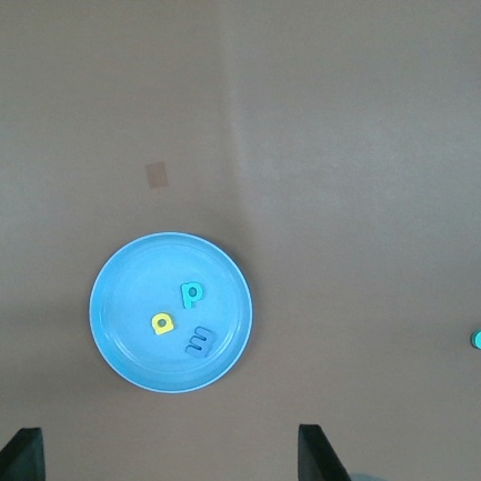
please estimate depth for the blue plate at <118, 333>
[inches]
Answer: Its depth is about 21.3 in.
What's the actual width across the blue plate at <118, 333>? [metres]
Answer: 0.199 m, roughly.
